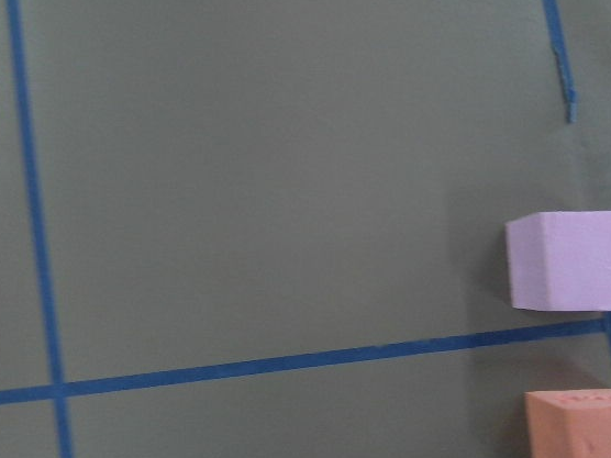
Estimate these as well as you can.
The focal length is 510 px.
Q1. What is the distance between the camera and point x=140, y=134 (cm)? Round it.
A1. 38 centimetres

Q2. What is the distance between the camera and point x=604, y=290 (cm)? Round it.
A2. 31 centimetres

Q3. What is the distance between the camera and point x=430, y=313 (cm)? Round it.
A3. 36 centimetres

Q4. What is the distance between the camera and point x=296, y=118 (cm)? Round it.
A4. 38 centimetres

